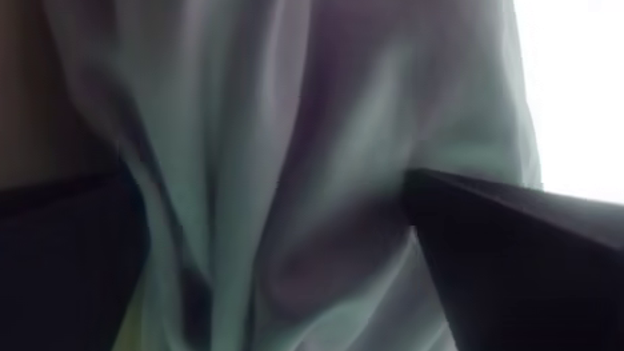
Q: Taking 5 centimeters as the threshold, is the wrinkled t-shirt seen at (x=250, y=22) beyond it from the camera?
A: Yes
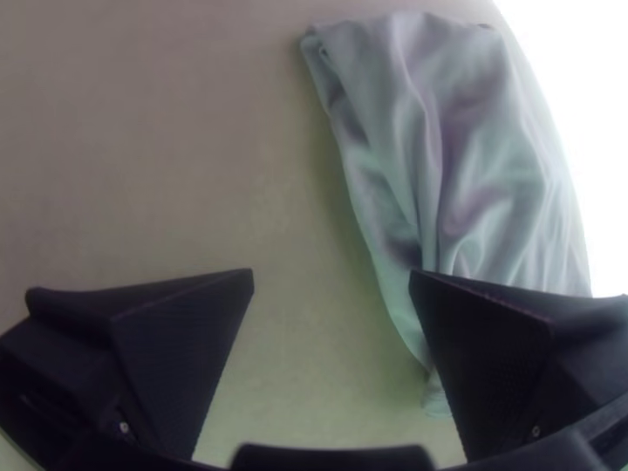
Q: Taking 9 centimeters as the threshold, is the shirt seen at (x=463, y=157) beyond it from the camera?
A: Yes
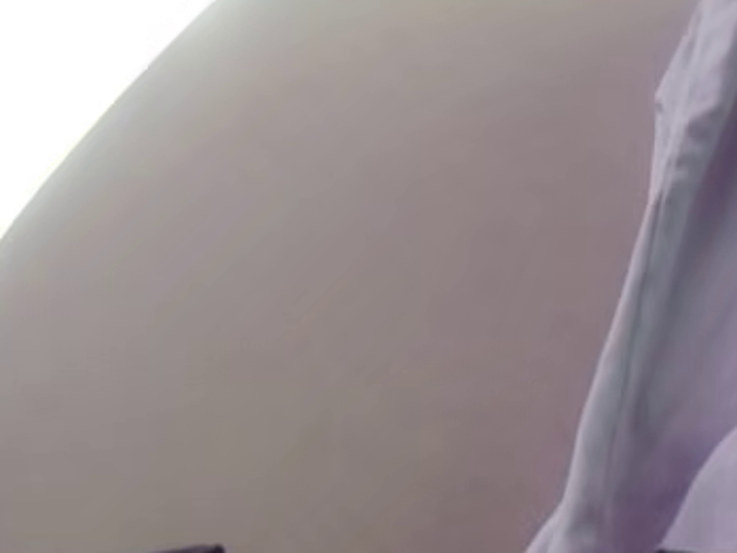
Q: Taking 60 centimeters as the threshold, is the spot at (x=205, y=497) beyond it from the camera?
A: No
